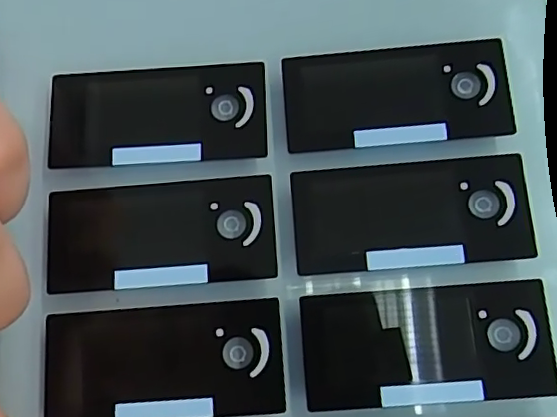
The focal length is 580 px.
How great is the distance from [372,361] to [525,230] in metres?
0.051

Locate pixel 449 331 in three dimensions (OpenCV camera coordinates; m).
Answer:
(0.042, 0.030, 0.143)

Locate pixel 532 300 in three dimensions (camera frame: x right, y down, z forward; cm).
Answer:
(6.2, 2.3, 14.3)

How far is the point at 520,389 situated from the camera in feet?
0.456

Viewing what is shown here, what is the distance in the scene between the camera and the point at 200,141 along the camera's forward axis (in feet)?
0.515

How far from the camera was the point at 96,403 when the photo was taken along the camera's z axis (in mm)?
144

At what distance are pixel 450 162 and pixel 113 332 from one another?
0.097 meters

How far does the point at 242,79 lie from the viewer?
6.30 inches

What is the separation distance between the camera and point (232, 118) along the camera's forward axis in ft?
0.519

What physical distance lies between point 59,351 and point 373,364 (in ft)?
0.260

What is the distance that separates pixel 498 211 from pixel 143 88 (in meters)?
0.101

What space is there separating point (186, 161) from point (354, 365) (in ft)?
0.226

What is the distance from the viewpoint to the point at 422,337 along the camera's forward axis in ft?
0.469

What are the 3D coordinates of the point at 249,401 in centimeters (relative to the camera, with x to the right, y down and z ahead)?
(-0.7, 4.7, 14.2)

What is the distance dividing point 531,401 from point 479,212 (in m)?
0.047

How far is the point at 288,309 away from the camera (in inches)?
5.77

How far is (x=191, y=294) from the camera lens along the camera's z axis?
5.87 inches

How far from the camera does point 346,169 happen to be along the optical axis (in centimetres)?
15.4
